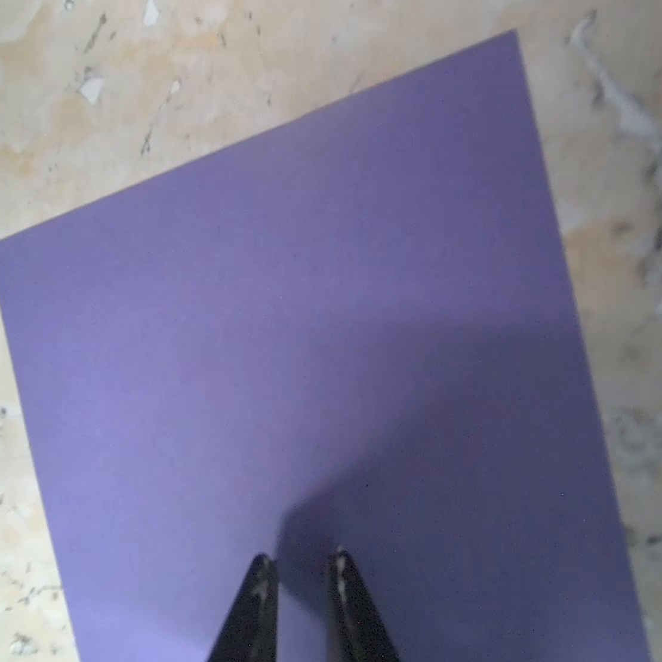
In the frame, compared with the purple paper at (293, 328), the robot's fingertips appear lower.
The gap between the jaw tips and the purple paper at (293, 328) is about 5 cm.
